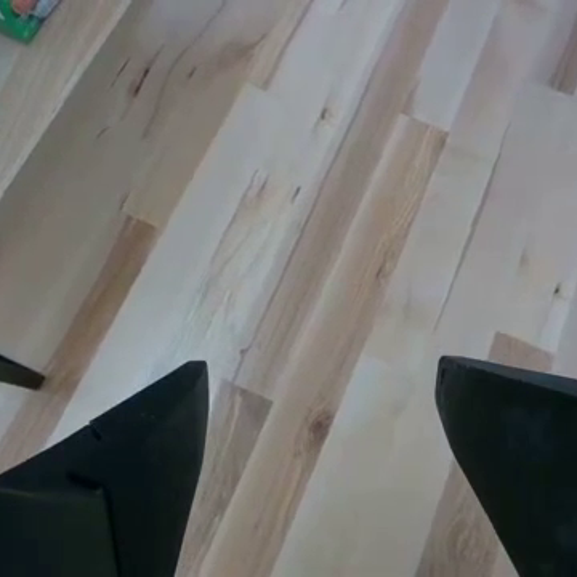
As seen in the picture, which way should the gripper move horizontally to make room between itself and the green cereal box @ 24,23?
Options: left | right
right
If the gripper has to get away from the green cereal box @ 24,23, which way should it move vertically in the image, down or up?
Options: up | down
down
